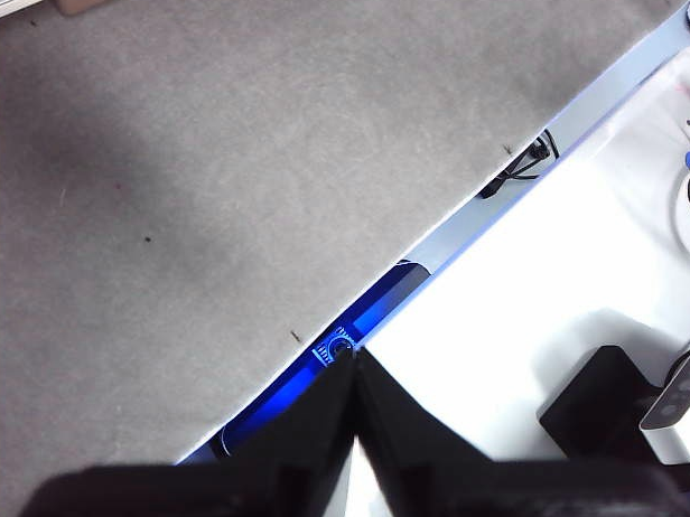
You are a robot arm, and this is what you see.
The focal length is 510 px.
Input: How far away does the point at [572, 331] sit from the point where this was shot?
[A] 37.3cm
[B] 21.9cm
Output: A
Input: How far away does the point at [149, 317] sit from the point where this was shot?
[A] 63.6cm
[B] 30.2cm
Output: B
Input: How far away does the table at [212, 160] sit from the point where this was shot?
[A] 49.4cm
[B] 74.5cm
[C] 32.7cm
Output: C
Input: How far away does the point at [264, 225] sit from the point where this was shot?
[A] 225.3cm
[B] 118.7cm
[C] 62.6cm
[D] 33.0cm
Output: D
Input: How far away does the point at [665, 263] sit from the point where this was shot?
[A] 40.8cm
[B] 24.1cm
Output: A
